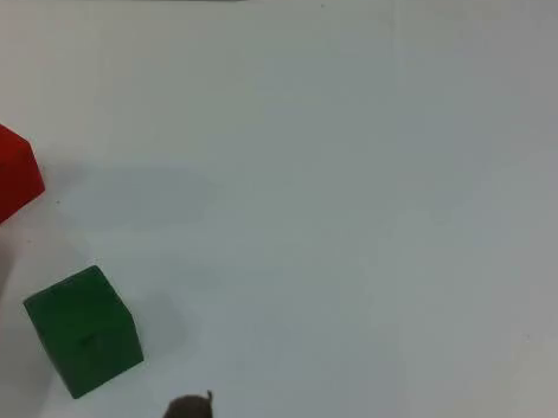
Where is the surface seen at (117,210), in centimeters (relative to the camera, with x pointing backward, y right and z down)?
(-54.1, -12.2, 0.1)

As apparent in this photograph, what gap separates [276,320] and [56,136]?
10.26 inches

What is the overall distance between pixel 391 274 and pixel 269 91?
22.3 centimetres

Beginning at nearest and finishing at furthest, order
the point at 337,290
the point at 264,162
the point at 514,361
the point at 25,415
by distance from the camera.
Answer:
the point at 25,415
the point at 514,361
the point at 337,290
the point at 264,162

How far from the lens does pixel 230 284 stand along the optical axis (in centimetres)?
49.3

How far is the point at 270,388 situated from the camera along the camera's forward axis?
0.44m

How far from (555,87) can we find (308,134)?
22.2 centimetres

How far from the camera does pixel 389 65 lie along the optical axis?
67.0cm

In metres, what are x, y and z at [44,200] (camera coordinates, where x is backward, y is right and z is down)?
(-0.547, -0.179, -0.006)

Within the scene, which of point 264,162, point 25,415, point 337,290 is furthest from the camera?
point 264,162

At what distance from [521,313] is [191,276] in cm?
22.1

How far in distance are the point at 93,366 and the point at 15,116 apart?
11.33 inches

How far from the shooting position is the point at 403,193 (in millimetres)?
556

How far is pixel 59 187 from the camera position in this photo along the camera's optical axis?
0.56m

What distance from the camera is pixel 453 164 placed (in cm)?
57.9

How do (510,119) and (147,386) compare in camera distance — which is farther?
(510,119)

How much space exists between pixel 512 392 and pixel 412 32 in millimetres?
387

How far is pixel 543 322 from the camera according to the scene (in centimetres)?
47.4

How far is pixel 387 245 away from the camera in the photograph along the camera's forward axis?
519mm

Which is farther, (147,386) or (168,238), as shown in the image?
(168,238)

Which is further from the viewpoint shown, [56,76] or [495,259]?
[56,76]

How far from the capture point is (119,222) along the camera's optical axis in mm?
533

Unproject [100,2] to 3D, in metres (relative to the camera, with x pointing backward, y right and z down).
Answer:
(-0.743, -0.182, -0.209)
